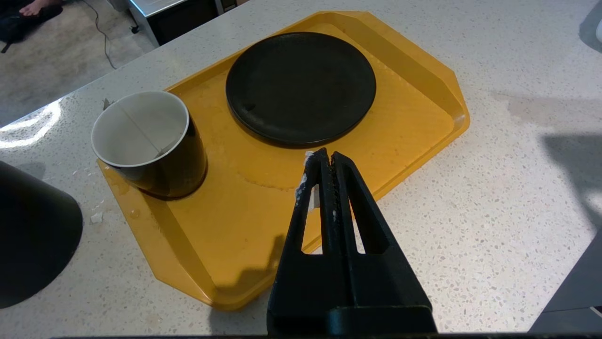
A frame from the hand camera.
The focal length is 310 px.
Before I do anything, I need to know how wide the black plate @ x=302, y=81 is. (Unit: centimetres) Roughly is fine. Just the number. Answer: 20
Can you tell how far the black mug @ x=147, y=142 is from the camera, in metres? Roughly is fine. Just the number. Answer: 0.34
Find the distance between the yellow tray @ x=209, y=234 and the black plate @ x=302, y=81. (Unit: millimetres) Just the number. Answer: 236
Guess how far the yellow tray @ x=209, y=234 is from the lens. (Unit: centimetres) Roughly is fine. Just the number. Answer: 33
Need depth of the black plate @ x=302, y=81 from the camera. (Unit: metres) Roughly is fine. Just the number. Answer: 0.42
